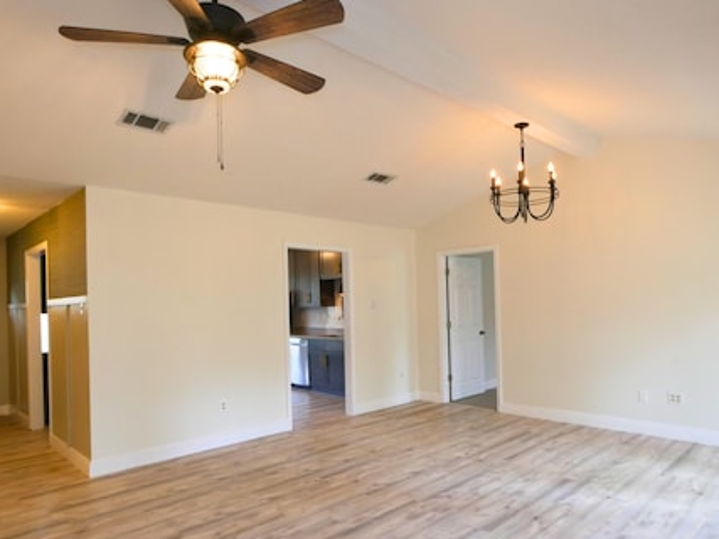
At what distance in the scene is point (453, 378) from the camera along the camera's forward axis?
6981 mm

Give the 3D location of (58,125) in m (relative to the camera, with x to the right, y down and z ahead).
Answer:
(-2.02, -0.96, 3.45)

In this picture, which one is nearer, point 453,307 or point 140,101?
point 140,101

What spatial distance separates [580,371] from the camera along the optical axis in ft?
18.3

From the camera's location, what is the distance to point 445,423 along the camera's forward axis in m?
5.73

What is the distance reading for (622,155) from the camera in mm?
5342

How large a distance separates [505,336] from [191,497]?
13.3 feet

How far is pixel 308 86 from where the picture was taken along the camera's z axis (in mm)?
2440

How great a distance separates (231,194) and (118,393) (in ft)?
6.90

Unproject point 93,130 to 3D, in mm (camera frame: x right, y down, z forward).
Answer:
(-1856, -960, 3582)

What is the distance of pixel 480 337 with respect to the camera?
300 inches

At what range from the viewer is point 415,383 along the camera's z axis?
23.4 ft

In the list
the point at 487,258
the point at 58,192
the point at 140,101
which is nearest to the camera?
the point at 140,101

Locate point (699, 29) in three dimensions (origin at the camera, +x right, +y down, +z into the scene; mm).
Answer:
(1632, -1145, 2519)

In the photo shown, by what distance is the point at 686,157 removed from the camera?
4.94m

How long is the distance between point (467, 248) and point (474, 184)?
2.94 feet

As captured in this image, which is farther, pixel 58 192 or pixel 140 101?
pixel 58 192

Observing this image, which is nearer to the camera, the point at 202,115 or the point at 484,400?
the point at 202,115

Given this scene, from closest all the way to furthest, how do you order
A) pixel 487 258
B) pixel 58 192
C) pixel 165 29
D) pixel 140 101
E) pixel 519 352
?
pixel 165 29
pixel 140 101
pixel 58 192
pixel 519 352
pixel 487 258

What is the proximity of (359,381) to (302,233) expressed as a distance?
6.57 feet

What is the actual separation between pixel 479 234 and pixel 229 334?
11.0ft

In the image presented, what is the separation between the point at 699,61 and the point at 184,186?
12.9ft

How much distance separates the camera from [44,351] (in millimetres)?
6086
